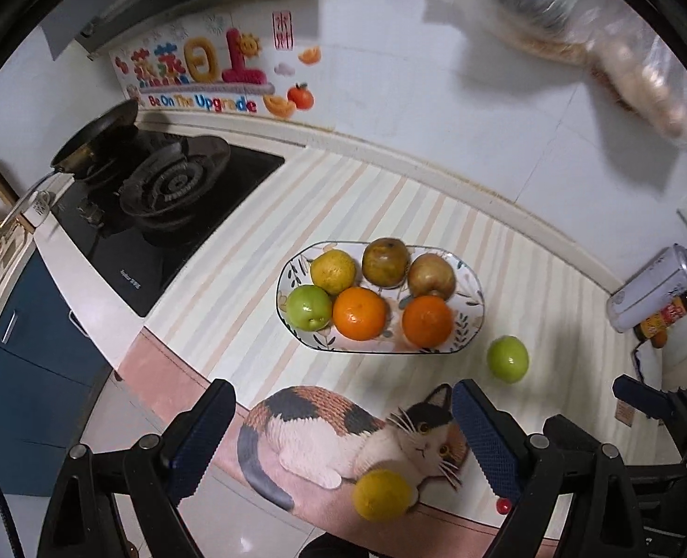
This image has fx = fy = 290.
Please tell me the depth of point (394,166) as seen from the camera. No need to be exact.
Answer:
51 centimetres.
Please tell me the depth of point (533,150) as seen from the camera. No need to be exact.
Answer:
35 centimetres.
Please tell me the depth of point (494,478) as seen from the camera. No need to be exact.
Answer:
7 centimetres.
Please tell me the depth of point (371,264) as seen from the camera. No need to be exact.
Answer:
35 centimetres.
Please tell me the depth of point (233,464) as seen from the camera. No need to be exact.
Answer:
28 centimetres.
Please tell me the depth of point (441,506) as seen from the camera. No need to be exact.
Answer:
25 centimetres.
